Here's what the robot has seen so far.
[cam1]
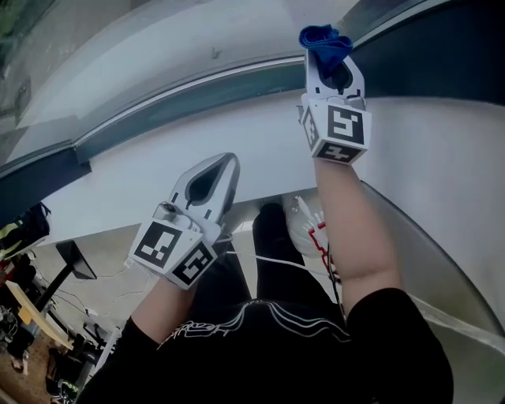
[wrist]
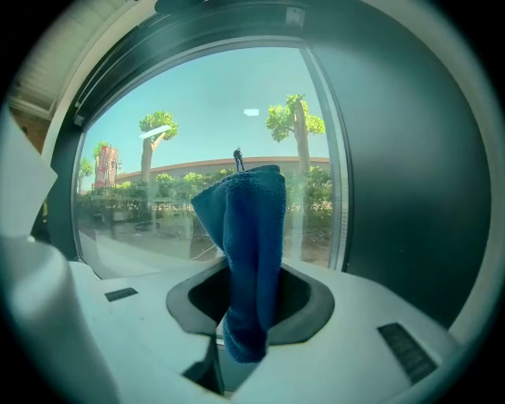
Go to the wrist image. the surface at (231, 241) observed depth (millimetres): 60
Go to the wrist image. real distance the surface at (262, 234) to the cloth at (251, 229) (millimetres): 6
